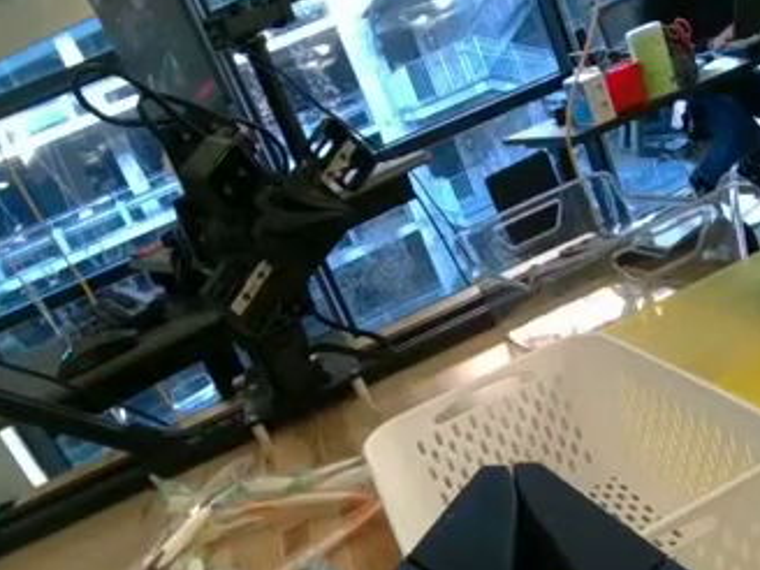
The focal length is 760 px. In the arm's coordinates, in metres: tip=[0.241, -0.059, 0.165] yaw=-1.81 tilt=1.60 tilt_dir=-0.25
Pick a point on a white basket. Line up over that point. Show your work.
White basket: pixel (587, 408)
Where the gripper would land: below the picture
Error right in the picture ≈ 0.018 m
Error up in the picture ≈ 0.310 m
Picture right, in the arm's axes = (cos(yaw), sin(yaw)) = (cos(-1.81), sin(-1.81)) = (-0.237, -0.972)
Picture up, in the arm's axes = (-sin(yaw), cos(yaw)) = (0.972, -0.237)
Move = error right × picture right + error up × picture up = 0.018 × (-0.237, -0.972) + 0.310 × (0.972, -0.237) = (0.297, -0.091) m
New position = tip + move = (0.241, -0.059) + (0.297, -0.091) = (0.538, -0.150) m
Distance to move = √(0.297² + (-0.091)²) = 0.311 m
Lined up before moving (within 0.02 m)? 0.311 ≥ 0.02, so no
